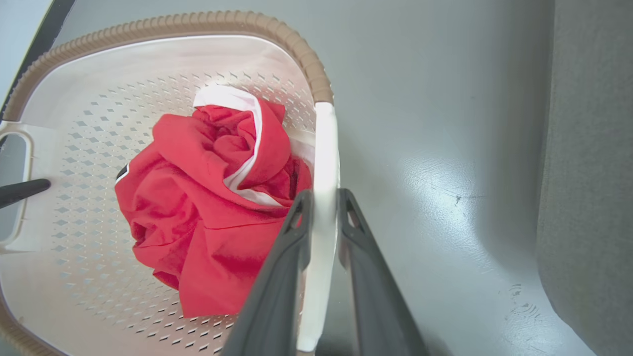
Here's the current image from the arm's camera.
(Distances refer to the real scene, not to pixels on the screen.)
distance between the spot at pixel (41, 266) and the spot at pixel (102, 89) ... 16.3 centimetres
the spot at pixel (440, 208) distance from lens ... 37.8 centimetres
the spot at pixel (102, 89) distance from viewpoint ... 20.6 centimetres
